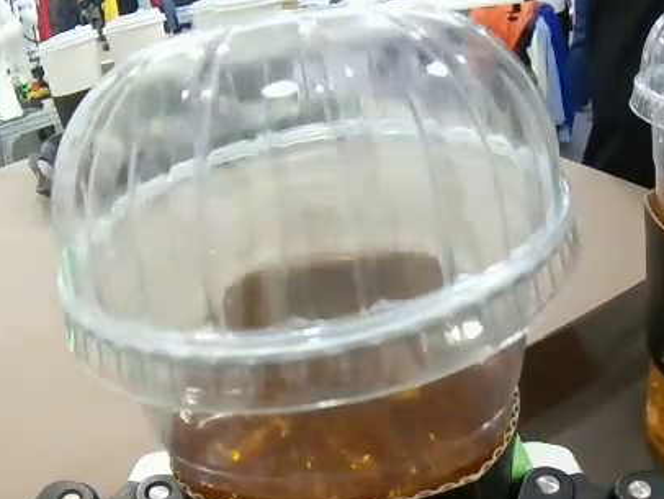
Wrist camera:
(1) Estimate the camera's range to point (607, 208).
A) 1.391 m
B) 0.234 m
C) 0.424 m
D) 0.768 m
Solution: C
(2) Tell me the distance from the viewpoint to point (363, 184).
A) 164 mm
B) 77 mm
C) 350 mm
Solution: B
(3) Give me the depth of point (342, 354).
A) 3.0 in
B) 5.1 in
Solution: A
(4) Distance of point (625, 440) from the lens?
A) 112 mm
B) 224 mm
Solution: B
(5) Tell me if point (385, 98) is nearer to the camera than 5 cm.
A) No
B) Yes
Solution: A
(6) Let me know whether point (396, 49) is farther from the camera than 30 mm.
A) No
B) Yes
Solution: B
